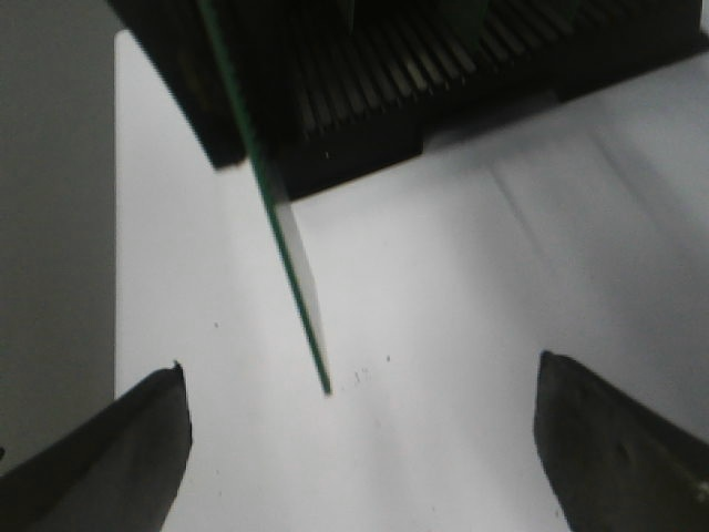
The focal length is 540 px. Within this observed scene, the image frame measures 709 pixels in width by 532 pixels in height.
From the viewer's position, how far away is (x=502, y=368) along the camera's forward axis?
0.804ft

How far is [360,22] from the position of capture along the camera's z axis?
1.180ft

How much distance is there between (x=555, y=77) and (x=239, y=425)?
25.6 cm

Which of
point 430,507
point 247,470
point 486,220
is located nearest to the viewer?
point 430,507

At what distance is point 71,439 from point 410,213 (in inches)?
9.33

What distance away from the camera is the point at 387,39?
343mm

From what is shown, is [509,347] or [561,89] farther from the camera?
[561,89]

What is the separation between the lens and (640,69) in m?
0.326

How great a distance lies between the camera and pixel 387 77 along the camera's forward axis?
0.319m

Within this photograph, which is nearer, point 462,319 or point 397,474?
point 397,474

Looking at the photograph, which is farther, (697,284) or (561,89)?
(561,89)

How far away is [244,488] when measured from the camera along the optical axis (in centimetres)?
23.9

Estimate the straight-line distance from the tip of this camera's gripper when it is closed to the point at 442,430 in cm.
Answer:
13.2

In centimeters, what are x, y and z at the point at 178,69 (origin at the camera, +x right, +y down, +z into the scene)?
(-2.9, -3.1, 9.2)

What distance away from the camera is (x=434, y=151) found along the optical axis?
326 millimetres

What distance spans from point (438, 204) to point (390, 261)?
44mm

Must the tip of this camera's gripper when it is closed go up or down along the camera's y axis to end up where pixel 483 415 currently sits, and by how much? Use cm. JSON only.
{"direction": "down", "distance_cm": 3.7}

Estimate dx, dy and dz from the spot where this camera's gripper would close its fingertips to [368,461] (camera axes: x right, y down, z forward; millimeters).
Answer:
(4, 57, 118)

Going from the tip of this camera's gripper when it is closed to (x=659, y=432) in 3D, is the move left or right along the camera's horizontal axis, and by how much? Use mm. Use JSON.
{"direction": "right", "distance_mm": 43}

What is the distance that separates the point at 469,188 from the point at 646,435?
23.4cm

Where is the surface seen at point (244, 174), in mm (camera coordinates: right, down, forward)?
(-68, -50, 349)

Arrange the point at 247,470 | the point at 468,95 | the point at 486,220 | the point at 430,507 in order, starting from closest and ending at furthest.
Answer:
the point at 430,507 < the point at 247,470 < the point at 486,220 < the point at 468,95

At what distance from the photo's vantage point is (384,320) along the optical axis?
27.0cm

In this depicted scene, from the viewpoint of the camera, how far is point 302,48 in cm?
35.8

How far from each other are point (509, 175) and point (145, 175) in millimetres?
235

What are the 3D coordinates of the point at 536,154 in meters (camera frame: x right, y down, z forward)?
(0.104, -0.055, 0.308)

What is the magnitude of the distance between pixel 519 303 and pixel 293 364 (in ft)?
0.370
